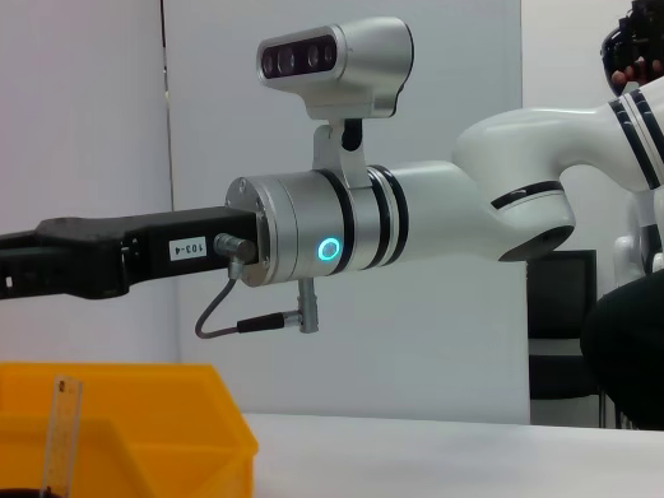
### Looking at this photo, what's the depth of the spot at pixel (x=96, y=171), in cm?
Estimated at 76.3 centimetres.

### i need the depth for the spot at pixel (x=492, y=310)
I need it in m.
It's 0.817 metres away.

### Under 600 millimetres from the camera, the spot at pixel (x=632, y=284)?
no

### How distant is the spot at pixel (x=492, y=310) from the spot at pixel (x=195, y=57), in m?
It's about 0.435 metres.

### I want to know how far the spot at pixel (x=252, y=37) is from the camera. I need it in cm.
About 86.7 centimetres.

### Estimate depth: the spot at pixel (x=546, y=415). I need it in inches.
Roughly 96.4 inches.

